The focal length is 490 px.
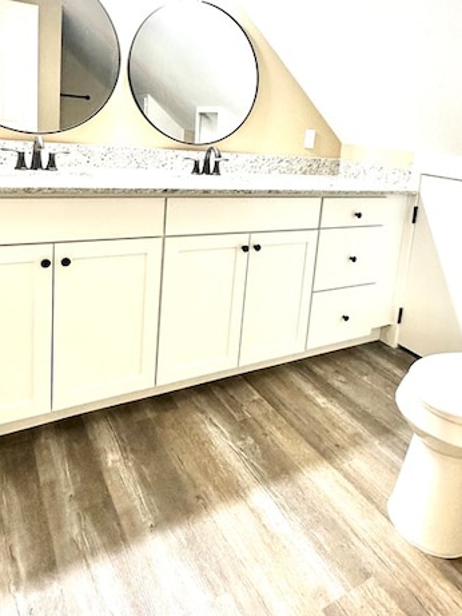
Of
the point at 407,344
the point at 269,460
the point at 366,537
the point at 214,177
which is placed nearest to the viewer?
the point at 366,537

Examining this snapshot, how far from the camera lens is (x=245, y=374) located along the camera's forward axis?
7.26 ft

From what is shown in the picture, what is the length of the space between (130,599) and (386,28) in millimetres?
1863

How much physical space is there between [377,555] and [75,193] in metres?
1.31

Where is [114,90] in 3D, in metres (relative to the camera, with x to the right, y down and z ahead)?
(-0.49, -0.91, 1.93)

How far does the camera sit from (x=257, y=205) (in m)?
1.83

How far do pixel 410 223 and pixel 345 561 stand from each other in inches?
58.8

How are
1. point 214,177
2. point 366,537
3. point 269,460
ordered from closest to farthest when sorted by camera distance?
point 366,537 → point 269,460 → point 214,177

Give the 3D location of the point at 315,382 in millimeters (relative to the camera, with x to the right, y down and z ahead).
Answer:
(374, 299, 2189)

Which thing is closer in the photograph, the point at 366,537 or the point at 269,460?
the point at 366,537

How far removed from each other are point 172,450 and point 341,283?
3.30ft

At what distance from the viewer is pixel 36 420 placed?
71.0 inches

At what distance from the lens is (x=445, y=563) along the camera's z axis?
1406 mm

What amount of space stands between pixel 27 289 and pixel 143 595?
2.81 feet

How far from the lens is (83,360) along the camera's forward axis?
1725 millimetres

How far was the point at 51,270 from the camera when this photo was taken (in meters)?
1.56

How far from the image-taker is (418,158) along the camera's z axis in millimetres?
2189

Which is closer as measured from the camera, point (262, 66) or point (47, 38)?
point (47, 38)

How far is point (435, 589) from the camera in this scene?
1.33m

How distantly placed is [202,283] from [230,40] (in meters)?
1.21

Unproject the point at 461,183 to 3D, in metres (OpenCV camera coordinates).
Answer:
(1.03, -0.55, 2.02)

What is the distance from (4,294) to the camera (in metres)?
1.52

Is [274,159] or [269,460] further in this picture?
[274,159]
